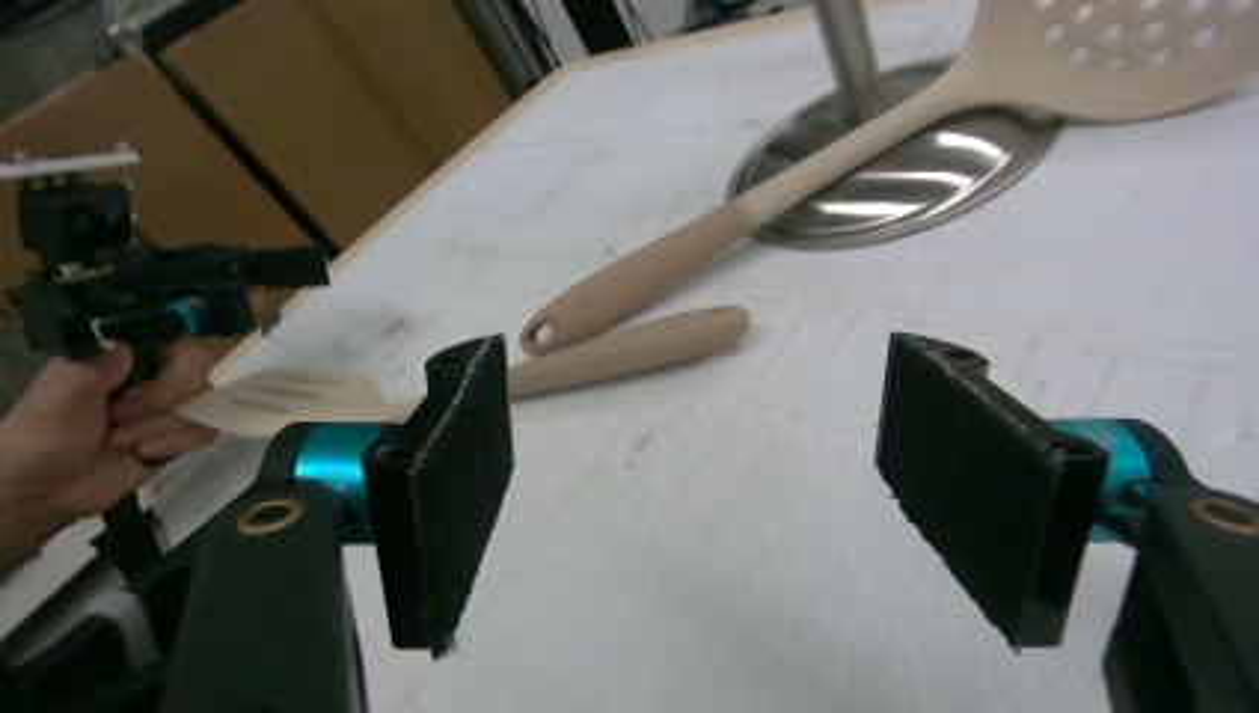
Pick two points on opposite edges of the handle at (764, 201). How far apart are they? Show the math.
True span: about 21.0 cm
Edge pixels: (523, 347), (950, 90)
Span in the image = sqrt((950 - 523)^2 + (347 - 90)^2) = 498 px
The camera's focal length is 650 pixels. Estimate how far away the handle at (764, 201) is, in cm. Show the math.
Distance from the camera = focal length * true span / span in the image = 650 * 21.0 / 498 = 27.4 cm
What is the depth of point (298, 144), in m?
1.75
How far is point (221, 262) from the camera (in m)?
0.35
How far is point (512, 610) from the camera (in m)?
0.21
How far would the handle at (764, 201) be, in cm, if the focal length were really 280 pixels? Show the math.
Distance from the camera = focal length * true span / span in the image = 280 * 21.0 / 498 = 11.8 cm
